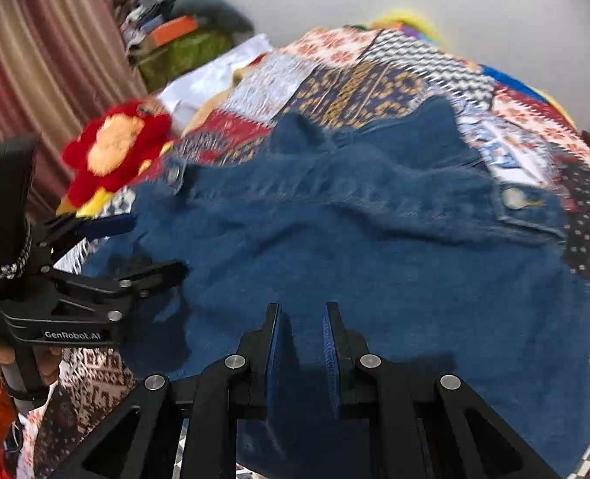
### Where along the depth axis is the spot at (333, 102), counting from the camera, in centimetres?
That's 35.6 cm.

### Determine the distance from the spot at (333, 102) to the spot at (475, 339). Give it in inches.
The distance is about 14.1 in.

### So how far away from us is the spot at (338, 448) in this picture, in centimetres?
Approximately 9.8 cm.

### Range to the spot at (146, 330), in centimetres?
The depth is 17.3 cm.

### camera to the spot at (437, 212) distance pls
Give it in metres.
That's 0.147 m.

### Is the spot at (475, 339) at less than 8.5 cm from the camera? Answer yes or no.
No.

